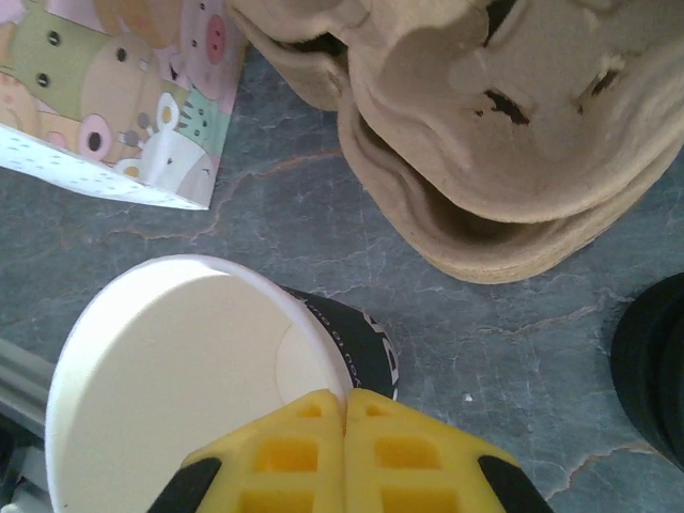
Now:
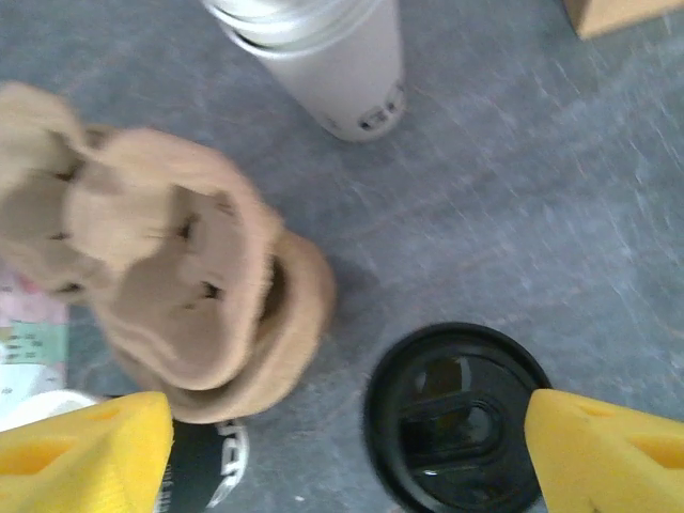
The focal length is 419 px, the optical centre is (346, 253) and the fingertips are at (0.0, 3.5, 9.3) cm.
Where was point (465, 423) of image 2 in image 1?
out of view
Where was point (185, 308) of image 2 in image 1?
[474, 113]
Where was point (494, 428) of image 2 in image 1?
out of view
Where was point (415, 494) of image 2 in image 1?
out of view
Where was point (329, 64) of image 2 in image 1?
out of view
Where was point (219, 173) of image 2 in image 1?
out of view
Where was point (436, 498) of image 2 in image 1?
out of view
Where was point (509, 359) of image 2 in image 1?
out of view
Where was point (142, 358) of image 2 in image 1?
[412, 156]
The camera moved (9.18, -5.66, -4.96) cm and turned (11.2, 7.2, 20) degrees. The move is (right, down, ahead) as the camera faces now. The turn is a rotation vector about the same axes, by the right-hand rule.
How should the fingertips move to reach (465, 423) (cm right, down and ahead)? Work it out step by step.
Match in image 1: out of view, so can't triangulate
Depth ≈ 18.1 cm
Right of the camera = (x − centre x) × depth ÷ focal length = (465 − 346) × 18.1 ÷ 419 = 5.1 cm
Down from the camera = (y − centre y) × depth ÷ focal length = (423 − 253) × 18.1 ÷ 419 = 7.3 cm
Offset = (right, down, depth) − fingertips = (5.1, 7.3, 18.1) − (0.0, 3.5, 9.3) = (5.1, 3.8, 8.8) cm
Between the fingers? no
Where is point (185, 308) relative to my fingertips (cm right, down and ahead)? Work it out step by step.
Match in image 1: (474, 113)
Lens distortion: small
Without the rotation = (474, 113) rotated by (-11.2, -7.2, -20) degrees = (377, 177)
Shift in x = 377 − 185 = 192 px
Pixels from centre = 377 − 346 = 31 px
Depth = (focal length × move right − pixels from centre × move ahead) ÷ shift = (419 × 9.18 − 31 × (-4.96)) ÷ 192 = (3846.42 − (-153.76)) ÷ 192 = 4000.18 ÷ 192 = 20.8 cm
Right of the camera = (x − centre x) × depth ÷ focal length = (185 − 346) × 20.8 ÷ 419 = -8.0 cm
Down from the camera = (y − centre y) × depth ÷ focal length = (308 − 253) × 20.8 ÷ 419 = 2.7 cm
Offset = (right, down, depth) − fingertips = (-8.0, 2.7, 20.8) − (0.0, 3.5, 9.3) = (-8.0, -0.8, 11.5) cm
Between the fingers? no
